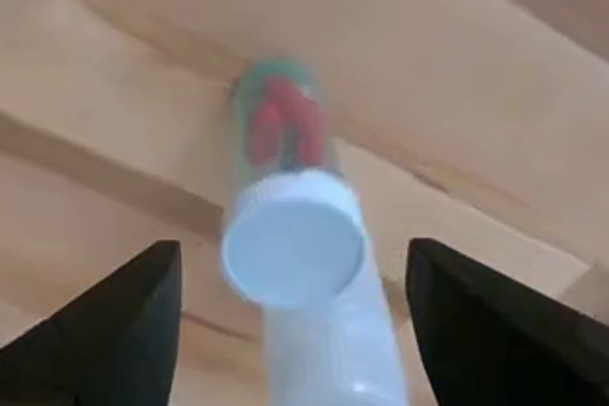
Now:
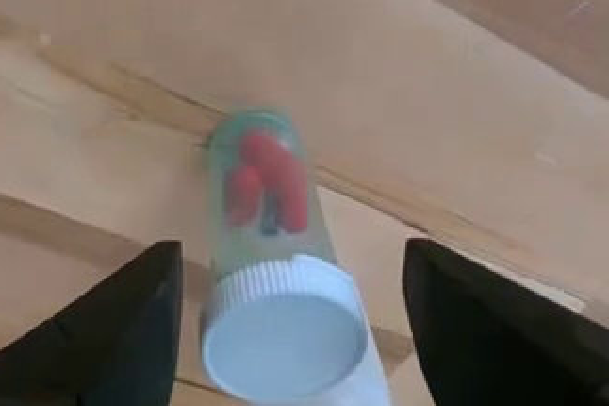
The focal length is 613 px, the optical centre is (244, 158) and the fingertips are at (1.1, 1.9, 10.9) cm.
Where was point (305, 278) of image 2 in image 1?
[315, 188]
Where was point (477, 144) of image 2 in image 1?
[486, 103]
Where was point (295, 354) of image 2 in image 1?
[303, 256]
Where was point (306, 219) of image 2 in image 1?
[321, 157]
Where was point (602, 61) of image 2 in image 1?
[606, 26]
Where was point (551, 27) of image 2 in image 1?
out of view
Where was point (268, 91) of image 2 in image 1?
[291, 44]
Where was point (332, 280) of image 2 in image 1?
[339, 194]
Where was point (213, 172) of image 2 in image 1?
[238, 114]
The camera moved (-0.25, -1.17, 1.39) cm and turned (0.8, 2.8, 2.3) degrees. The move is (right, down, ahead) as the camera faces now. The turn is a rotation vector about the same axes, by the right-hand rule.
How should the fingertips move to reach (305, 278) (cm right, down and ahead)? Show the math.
Same point in image 1: (315, 188)
Lens distortion: small
With the camera's turn undone = (315, 188) rotated by (-0.8, -2.8, -2.3) degrees = (286, 194)
Shift in y = 194 - 278 = -84 px
Pixels from centre = 194 - 158 = 36 px
Depth = (focal length × move down - pixels from centre × move ahead) / shift = (613 × (-1.17) - 36 × 1.39) / (-84) = (-717.21 - 50.04) / (-84) = -767.25 / (-84) = 9.1 cm
Right of the camera = (x - centre x) × depth / focal length = (305 - 244) × 9.1 / 613 = 0.9 cm
Down from the camera = (y - centre y) × depth / focal length = (278 - 158) × 9.1 / 613 = 1.8 cm
From the fingertips = (right, down, depth) - fingertips = (0.9, 1.8, 9.1) - (1.1, 1.9, 10.9) = (-0.2, -0.1, -1.8) cm
Would closing now pinch that exact spot? yes
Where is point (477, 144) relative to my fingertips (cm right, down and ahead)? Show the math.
Same point in image 1: (486, 103)
Lens distortion: small
With the camera's turn undone = (486, 103) rotated by (-0.8, -2.8, -2.3) degrees = (450, 104)
Shift in y = 104 - 144 = -40 px
Pixels from centre = 104 - 158 = -54 px
Depth = (focal length × move down - pixels from centre × move ahead) / shift = (613 × (-1.17) - (-54) × 1.39) / (-40) = (-717.21 - (-75.06)) / (-40) = -642.15 / (-40) = 16.1 cm
Right of the camera = (x - centre x) × depth / focal length = (477 - 244) × 16.1 / 613 = 6.1 cm
Down from the camera = (y - centre y) × depth / focal length = (144 - 158) × 16.1 / 613 = -0.4 cm
From the fingertips = (right, down, depth) - fingertips = (6.1, -0.4, 16.1) - (1.1, 1.9, 10.9) = (5.0, -2.3, 5.2) cm
Would closing now pinch that exact spot? no
